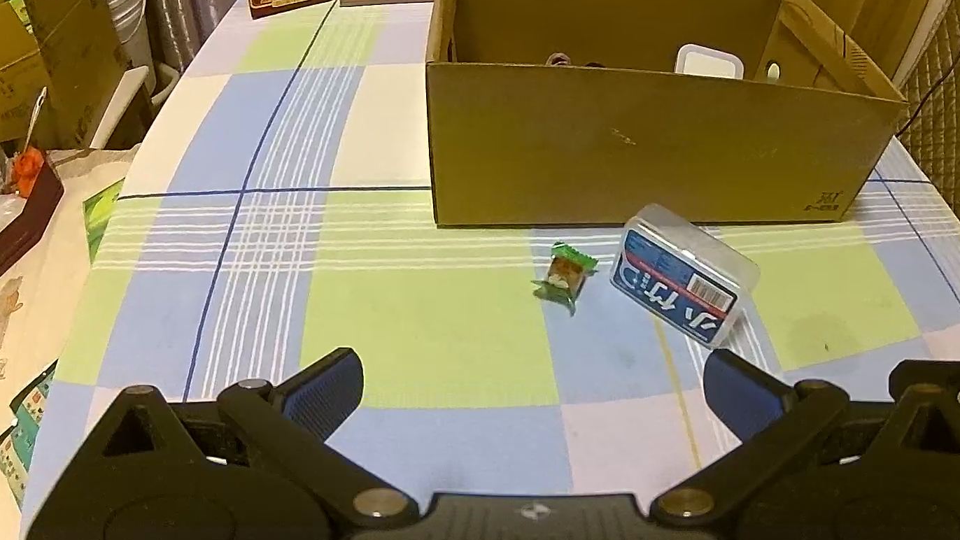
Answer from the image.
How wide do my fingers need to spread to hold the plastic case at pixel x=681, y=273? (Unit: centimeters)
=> about 8.2 centimeters
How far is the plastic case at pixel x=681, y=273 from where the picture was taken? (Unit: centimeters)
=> about 29.4 centimeters
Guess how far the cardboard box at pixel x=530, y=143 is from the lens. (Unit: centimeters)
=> about 30.9 centimeters
